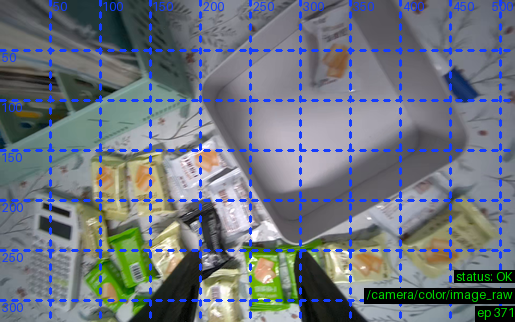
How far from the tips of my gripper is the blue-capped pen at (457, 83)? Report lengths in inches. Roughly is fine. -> 10 inches
